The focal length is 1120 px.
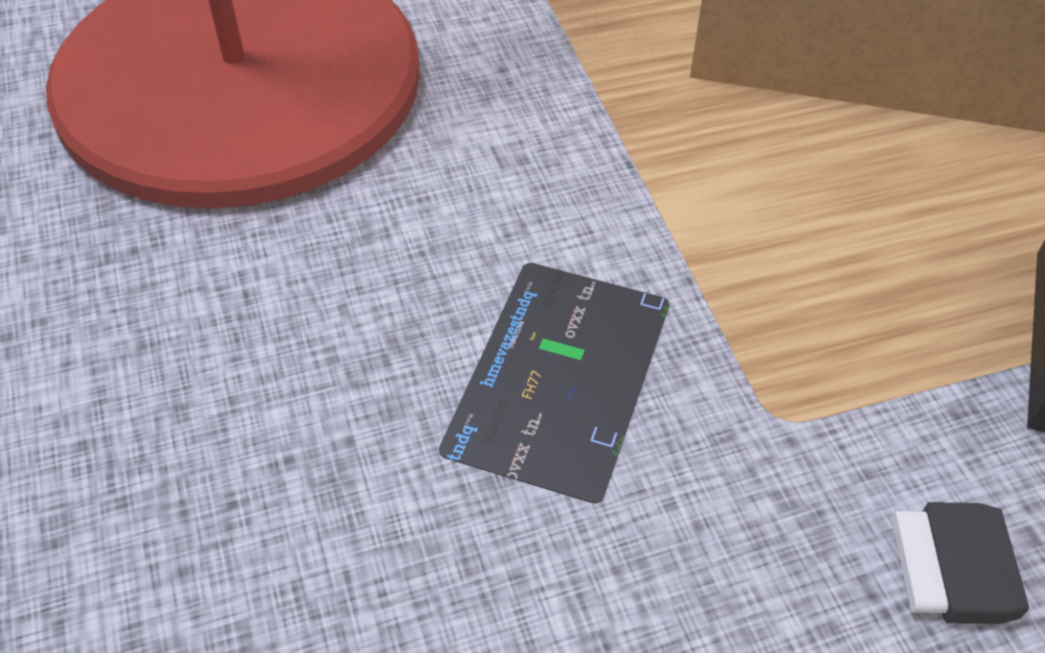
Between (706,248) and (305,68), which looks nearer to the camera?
(706,248)

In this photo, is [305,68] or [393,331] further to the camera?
[305,68]

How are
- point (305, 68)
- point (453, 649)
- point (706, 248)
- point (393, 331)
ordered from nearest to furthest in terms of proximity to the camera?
point (453, 649)
point (393, 331)
point (706, 248)
point (305, 68)

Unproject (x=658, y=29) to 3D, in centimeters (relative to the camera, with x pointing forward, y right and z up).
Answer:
(48.4, 5.9, 12.9)

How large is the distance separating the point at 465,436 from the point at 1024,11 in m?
0.256

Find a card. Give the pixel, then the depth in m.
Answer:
[558, 383], 0.366 m

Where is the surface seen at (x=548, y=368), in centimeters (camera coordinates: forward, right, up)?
(37.0, 0.9, -1.4)

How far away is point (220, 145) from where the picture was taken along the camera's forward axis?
0.416 meters

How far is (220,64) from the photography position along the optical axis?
44.6 cm

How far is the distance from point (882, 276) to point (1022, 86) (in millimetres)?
105

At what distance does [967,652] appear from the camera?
31.1cm

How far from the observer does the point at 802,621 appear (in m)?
0.316

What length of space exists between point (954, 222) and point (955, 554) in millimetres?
145

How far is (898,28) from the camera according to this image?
0.424 meters

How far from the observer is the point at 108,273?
0.395 m

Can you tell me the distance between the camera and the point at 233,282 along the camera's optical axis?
39.3 centimetres

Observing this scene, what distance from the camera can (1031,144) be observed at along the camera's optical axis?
441mm

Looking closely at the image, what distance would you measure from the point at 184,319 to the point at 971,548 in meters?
0.261
